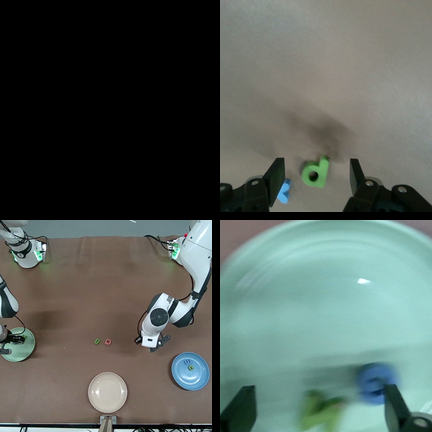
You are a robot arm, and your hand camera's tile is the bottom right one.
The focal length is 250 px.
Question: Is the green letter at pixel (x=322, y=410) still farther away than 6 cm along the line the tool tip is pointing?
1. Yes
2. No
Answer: 2

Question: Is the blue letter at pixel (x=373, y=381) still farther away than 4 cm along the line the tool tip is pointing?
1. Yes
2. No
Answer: 2

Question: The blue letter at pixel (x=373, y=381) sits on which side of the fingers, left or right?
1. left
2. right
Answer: 2

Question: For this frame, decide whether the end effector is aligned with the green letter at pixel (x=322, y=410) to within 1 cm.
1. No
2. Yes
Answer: 1

